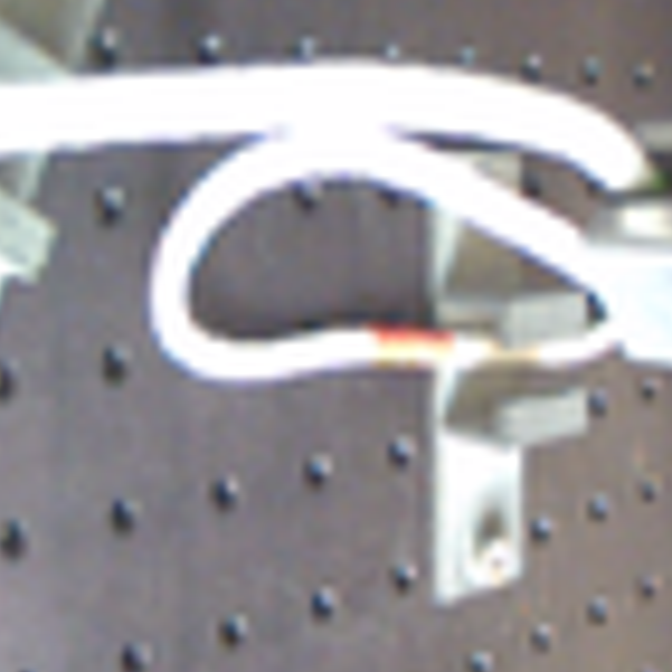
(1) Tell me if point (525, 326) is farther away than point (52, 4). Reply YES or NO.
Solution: YES
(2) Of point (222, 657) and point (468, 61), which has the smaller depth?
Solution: point (222, 657)
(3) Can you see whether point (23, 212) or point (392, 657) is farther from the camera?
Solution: point (392, 657)
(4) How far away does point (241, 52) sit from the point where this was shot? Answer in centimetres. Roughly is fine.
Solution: 22 centimetres
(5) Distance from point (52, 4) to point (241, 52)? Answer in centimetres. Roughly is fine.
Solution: 5 centimetres
